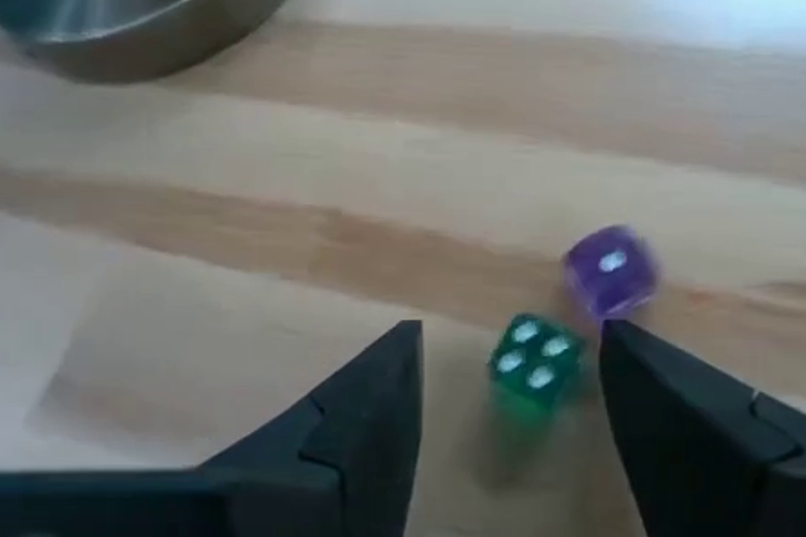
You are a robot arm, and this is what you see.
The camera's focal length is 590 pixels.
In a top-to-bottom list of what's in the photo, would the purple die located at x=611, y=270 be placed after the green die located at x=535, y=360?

no

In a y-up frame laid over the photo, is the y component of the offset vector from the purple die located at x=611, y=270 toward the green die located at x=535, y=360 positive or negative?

negative

